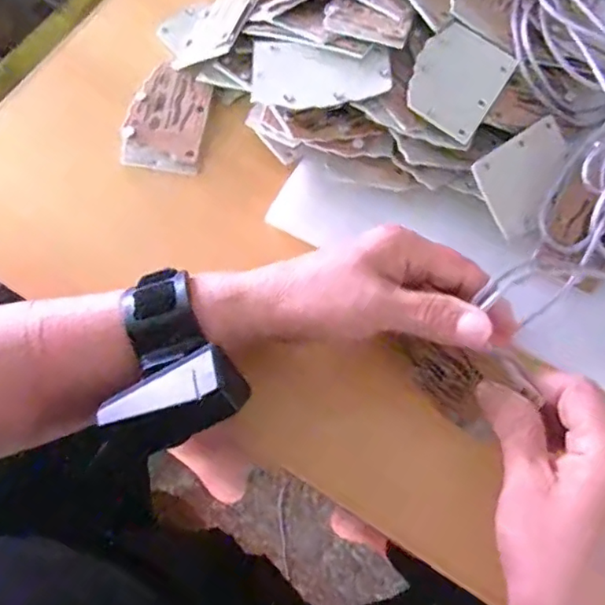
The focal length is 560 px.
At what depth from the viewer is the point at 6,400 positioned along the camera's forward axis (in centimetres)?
28.0

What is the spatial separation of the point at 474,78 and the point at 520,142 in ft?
0.165

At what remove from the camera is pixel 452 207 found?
0.356 m

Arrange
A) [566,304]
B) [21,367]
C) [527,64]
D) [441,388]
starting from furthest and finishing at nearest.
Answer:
[527,64], [566,304], [441,388], [21,367]

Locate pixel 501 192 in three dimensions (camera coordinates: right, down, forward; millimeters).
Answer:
(124, -69, 351)

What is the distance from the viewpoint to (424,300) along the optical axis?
27.0 cm

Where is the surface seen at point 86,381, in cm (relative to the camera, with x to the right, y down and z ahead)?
(-11.0, 4.0, 28.6)

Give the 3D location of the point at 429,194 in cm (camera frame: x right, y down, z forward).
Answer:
(8.0, -6.8, 35.8)

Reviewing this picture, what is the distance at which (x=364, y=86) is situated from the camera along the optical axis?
13.58 inches

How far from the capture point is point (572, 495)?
247 mm

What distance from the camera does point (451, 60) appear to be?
36.3 cm

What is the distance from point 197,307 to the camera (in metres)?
0.288

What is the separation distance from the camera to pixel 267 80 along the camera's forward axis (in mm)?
348

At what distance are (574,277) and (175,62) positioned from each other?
304 mm

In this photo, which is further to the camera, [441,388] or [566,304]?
[566,304]

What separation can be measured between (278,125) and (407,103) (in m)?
0.081

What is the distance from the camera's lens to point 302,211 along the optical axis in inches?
14.10

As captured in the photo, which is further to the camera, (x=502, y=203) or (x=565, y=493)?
(x=502, y=203)

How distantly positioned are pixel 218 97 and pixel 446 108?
15.6cm

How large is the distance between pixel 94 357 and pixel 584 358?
285mm

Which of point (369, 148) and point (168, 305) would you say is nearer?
point (168, 305)

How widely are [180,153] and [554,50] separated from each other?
26.6cm

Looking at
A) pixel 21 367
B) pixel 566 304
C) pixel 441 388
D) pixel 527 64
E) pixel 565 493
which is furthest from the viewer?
pixel 527 64
